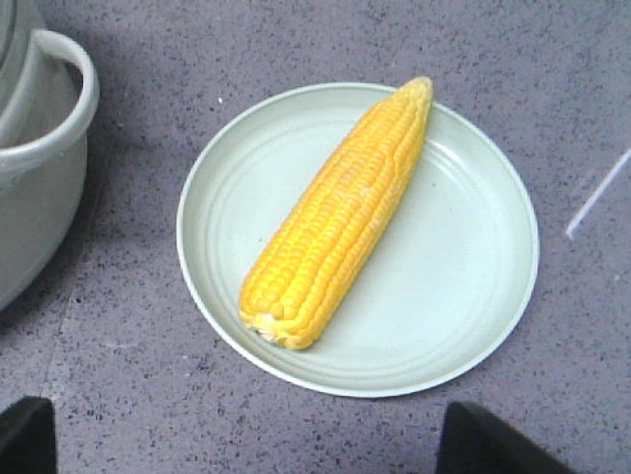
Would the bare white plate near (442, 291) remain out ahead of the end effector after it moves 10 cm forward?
Yep
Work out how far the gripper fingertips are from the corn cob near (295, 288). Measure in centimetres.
About 19.1 cm
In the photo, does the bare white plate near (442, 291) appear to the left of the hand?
Nope
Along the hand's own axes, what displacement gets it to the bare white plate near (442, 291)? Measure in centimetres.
Right by 10.6 cm, down by 5.7 cm and forward by 22.4 cm
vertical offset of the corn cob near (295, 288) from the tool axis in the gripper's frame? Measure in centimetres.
Down by 4.0 cm
